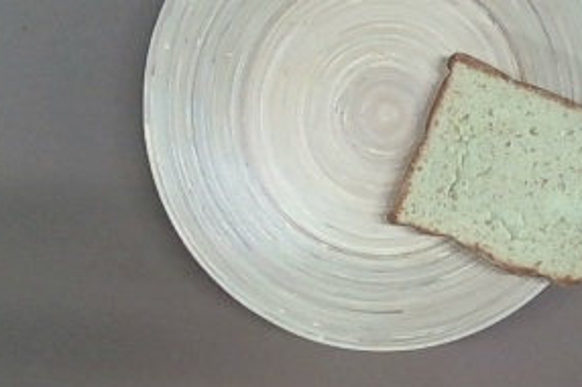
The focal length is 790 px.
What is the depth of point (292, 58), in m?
0.51
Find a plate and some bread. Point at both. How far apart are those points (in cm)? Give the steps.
Plate: at (312, 21), depth ≈ 50.2 cm
Bread: at (519, 174), depth ≈ 49.3 cm
Gap across the image ≈ 16.3 cm
Depth gap = 50.2 - 49.3 = 0.9 cm
Total distance = √(gap across the image² + depth gap²) = √(16.3² + 0.9²) = 16.3 cm
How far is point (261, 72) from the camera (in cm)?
50.7
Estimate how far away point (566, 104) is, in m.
0.48
